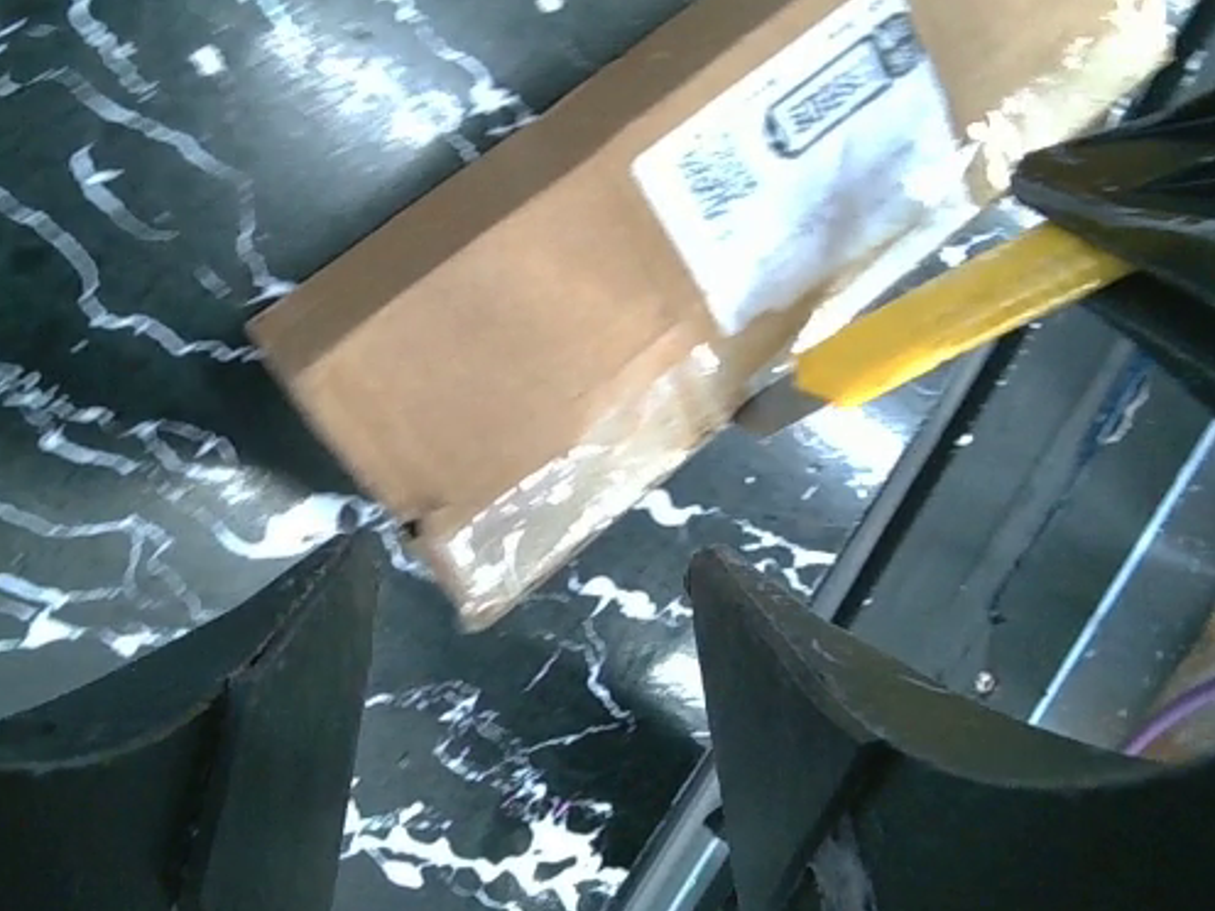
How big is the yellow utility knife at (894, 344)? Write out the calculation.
True size ≈ 8.3 cm
Edges: (739, 422), (1091, 246)
Size in pixels = sqrt((1091 - 739)^2 + (422 - 246)^2) = 394 px
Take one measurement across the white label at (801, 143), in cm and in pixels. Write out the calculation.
True size ≈ 5.1 cm
Edges: (759, 67), (865, 258)
Size in pixels = sqrt((865 - 759)^2 + (258 - 67)^2) = 218 px
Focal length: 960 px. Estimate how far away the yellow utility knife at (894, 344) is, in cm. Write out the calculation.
Distance = focal length * true size / size in pixels = 960 * 8.3 / 394 = 20.2 cm
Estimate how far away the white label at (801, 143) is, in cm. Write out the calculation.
Distance = focal length * true size / size in pixels = 960 * 5.1 / 218 = 22.5 cm
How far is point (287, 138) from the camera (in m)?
0.239
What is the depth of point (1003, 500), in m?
0.373
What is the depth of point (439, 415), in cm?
19.6
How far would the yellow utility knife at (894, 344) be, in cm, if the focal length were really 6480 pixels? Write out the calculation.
Distance = focal length * true size / size in pixels = 6480 * 8.3 / 394 = 136.5 cm
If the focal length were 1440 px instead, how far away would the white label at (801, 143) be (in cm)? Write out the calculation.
Distance = focal length * true size / size in pixels = 1440 * 5.1 / 218 = 33.7 cm
